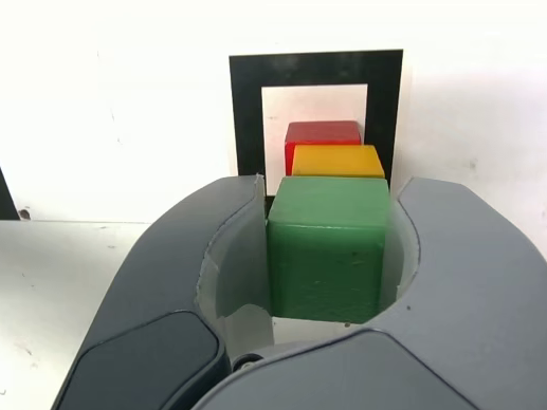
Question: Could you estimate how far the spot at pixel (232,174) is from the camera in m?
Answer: 0.278

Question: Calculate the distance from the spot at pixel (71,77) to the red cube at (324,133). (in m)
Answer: 0.159

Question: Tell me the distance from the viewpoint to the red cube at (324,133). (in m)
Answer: 0.228

